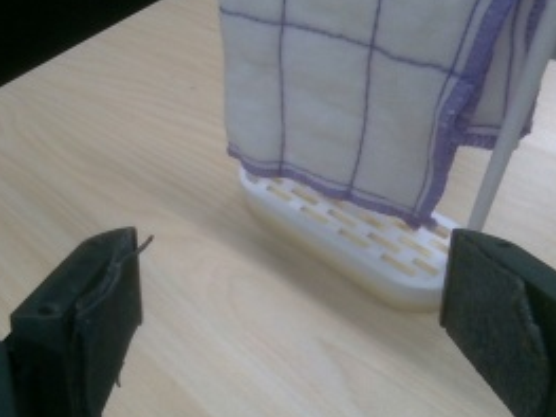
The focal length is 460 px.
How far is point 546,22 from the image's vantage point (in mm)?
156

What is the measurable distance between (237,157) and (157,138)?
0.140 meters

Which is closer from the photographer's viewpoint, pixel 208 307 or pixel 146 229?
pixel 208 307

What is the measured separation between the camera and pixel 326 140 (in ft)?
0.784

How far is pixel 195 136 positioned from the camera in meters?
0.388

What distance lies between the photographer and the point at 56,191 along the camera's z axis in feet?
1.165

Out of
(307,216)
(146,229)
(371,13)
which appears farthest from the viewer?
(146,229)

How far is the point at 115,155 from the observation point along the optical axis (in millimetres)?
379

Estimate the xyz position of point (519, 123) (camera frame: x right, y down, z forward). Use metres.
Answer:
(0.093, -0.033, 0.185)

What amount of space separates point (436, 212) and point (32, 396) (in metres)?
0.287

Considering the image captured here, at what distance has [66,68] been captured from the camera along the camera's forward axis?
482mm

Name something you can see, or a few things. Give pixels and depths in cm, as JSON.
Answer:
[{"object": "cloth", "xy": [373, 87], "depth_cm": 20.2}]

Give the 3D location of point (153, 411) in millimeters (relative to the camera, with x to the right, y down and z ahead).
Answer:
(-66, 107, 234)

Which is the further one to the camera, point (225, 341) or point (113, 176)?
point (113, 176)

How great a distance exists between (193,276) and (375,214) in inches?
4.84

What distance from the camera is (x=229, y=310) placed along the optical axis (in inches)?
10.73

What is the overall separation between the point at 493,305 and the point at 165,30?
0.515m

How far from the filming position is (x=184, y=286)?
28.6 cm
